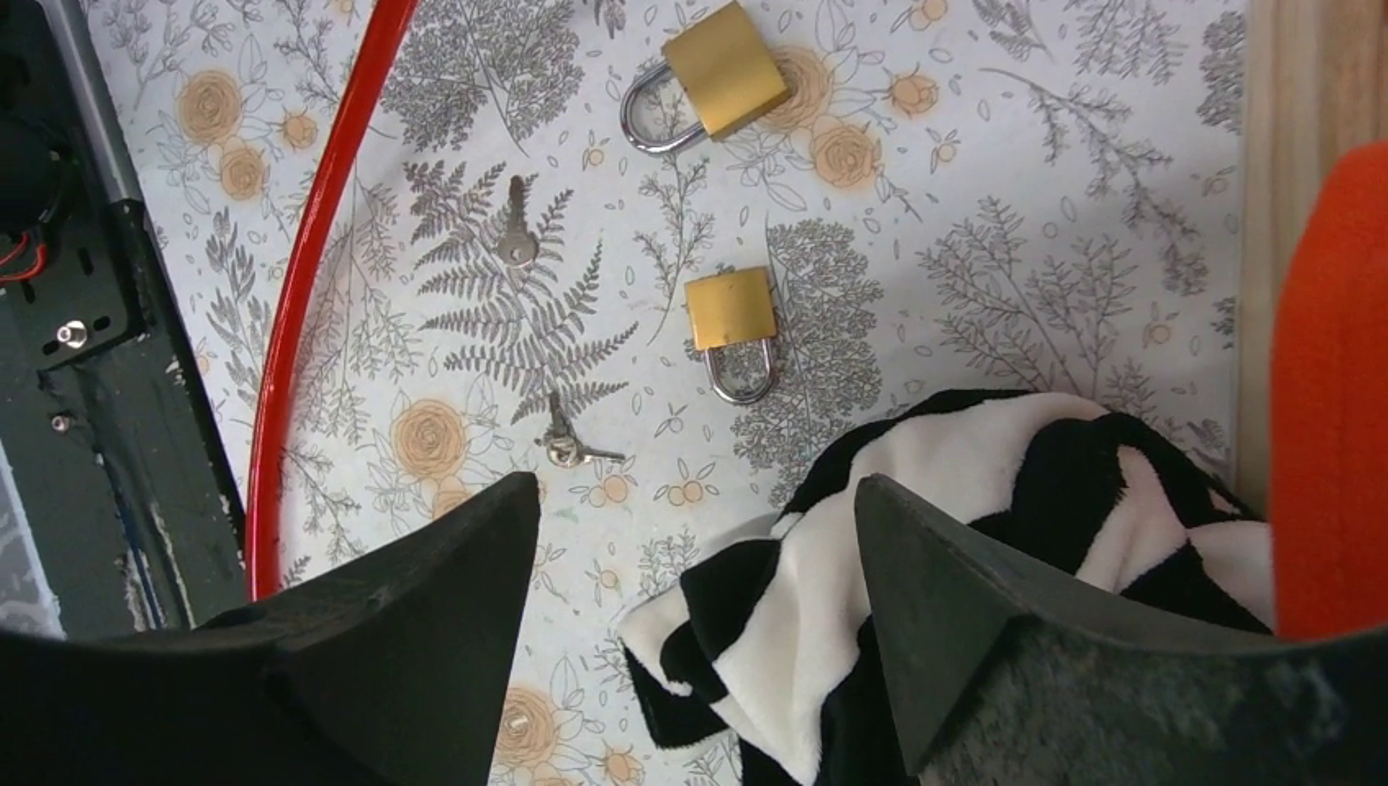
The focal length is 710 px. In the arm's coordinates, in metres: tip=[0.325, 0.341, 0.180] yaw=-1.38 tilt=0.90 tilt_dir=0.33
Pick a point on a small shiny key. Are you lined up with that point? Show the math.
Small shiny key: pixel (518, 246)
Going straight down, the gripper lands at: (768, 446)
Gap right in the picture ≈ -0.120 m
Gap up in the picture ≈ 0.096 m
Picture right, in the arm's axes = (cos(yaw), sin(yaw)) = (cos(-1.38), sin(-1.38)) = (0.190, -0.982)
Picture up, in the arm's axes = (-sin(yaw), cos(yaw)) = (0.982, 0.190)
Move = gap right × picture right + gap up × picture up = -0.120 × (0.190, -0.982) + 0.096 × (0.982, 0.190) = (0.071, 0.136) m
Target = tip + move = (0.325, 0.341) + (0.071, 0.136) = (0.396, 0.477) m
Distance to move = √(0.071² + 0.136²) = 0.153 m
Lined up (within 0.02 m)? 0.153 ≥ 0.02, so no
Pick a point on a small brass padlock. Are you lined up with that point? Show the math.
Small brass padlock: pixel (721, 64)
Going straight down, the gripper lands at: (768, 446)
Gap right in the picture ≈ -0.018 m
Gap up in the picture ≈ 0.166 m
Picture right, in the arm's axes = (cos(yaw), sin(yaw)) = (cos(-1.38), sin(-1.38)) = (0.190, -0.982)
Picture up, in the arm's axes = (-sin(yaw), cos(yaw)) = (0.982, 0.190)
Move = gap right × picture right + gap up × picture up = -0.018 × (0.190, -0.982) + 0.166 × (0.982, 0.190) = (0.160, 0.049) m
Target = tip + move = (0.325, 0.341) + (0.160, 0.049) = (0.485, 0.390) m
Distance to move = √(0.160² + 0.049²) = 0.167 m
Lined up (within 0.02 m)? 0.167 ≥ 0.02, so no
